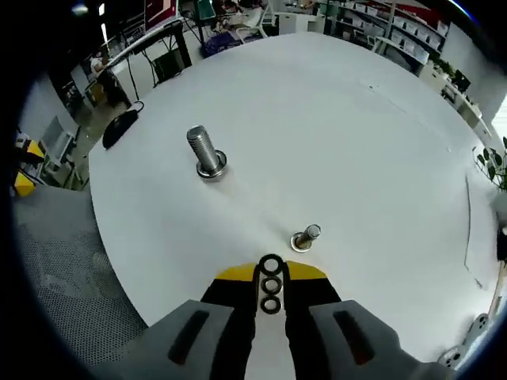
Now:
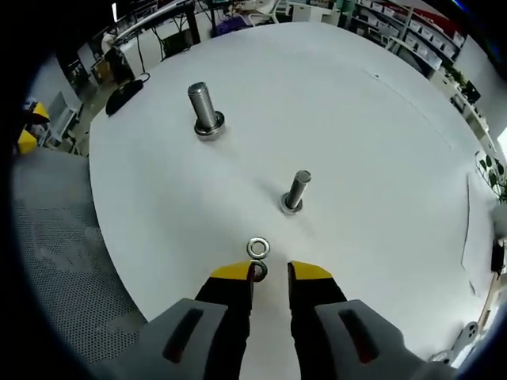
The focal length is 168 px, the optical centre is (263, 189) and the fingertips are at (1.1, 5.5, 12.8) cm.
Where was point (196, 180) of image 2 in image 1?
[204, 224]
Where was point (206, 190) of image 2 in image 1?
[215, 234]
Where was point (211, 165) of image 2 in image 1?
[217, 209]
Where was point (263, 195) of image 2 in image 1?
[273, 235]
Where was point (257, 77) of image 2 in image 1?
[253, 105]
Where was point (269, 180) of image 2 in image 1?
[277, 219]
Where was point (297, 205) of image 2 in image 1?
[307, 243]
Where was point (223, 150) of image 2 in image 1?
[228, 192]
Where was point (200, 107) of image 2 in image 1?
[201, 151]
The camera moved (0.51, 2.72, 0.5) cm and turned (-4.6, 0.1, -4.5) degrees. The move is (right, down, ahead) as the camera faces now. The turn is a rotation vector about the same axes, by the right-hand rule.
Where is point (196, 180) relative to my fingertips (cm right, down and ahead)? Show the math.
In image 1: (204, 224)
Lens distortion: too large to triangulate
Estimated depth ≈ 16.1 cm
Right of the camera ≈ -6.9 cm
Down from the camera ≈ -1.0 cm
From the fingertips = (right, down, depth) − fingertips = (-6.9, -1.0, 16.1) − (1.1, 5.5, 12.8) = (-8.0, -6.5, 3.3) cm
Between the fingers? no
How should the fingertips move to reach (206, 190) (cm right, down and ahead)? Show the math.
In image 1: (215, 234)
Lens distortion: too large to triangulate
Estimated depth ≈ 15.6 cm
Right of the camera ≈ -5.5 cm
Down from the camera ≈ 0.1 cm
From the fingertips = (right, down, depth) − fingertips = (-5.5, 0.1, 15.6) − (1.1, 5.5, 12.8) = (-6.6, -5.4, 2.8) cm
Between the fingers? no
